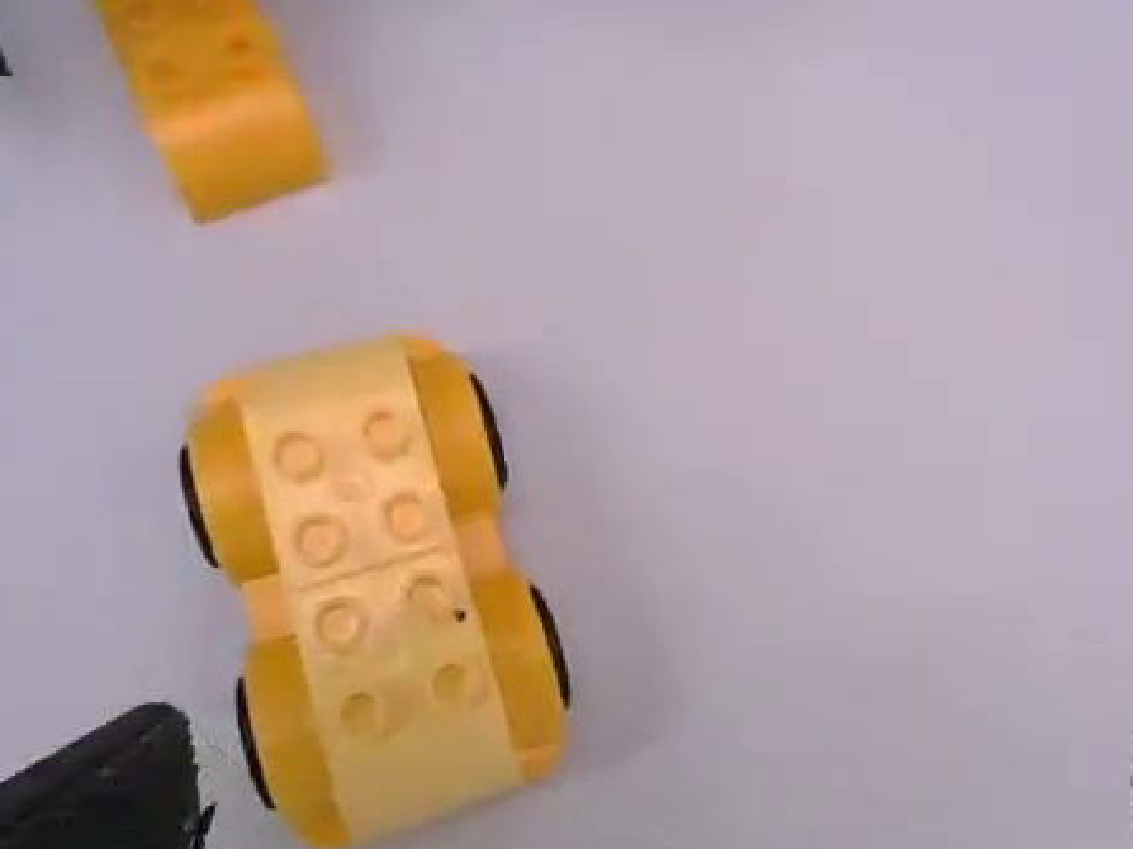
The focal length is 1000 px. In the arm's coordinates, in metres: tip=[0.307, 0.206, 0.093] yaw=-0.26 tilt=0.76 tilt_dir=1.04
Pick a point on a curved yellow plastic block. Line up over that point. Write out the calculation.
Curved yellow plastic block: pixel (211, 82)
Where the gripper would land: (548, 717)
Error right in the image ≈ -0.075 m
Error up in the image ≈ 0.131 m
Image right, in the arm's axes = (cos(yaw), sin(yaw)) = (cos(-0.26), sin(-0.26)) = (0.966, -0.257)
Image up, in the arm's axes = (-sin(yaw), cos(yaw)) = (0.257, 0.966)
Move = error right × image right + error up × image up = -0.075 × (0.966, -0.257) + 0.131 × (0.257, 0.966) = (-0.039, 0.146) m
Target = tip + move = (0.307, 0.206) + (-0.039, 0.146) = (0.268, 0.352) m
Length of the move = √((-0.039)² + 0.146²) = 0.151 m
Lined up to begin with (within 0.02 m)? 0.151 ≥ 0.02, so no
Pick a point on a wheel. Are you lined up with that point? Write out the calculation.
Wheel: pixel (543, 609)
Where the gripper would land: (548, 717)
Error right in the image ≈ 0.000 m
Error up in the image ≈ 0.021 m
Image right, in the arm's axes = (cos(yaw), sin(yaw)) = (cos(-0.26), sin(-0.26)) = (0.966, -0.257)
Image up, in the arm's axes = (-sin(yaw), cos(yaw)) = (0.257, 0.966)
Move = error right × image right + error up × image up = 0.000 × (0.966, -0.257) + 0.021 × (0.257, 0.966) = (0.005, 0.020) m
Target = tip + move = (0.307, 0.206) + (0.005, 0.020) = (0.312, 0.226) m
Length of the move = √(0.005² + 0.020²) = 0.021 m
Lined up (within 0.02 m)? 0.021 ≥ 0.02, so no
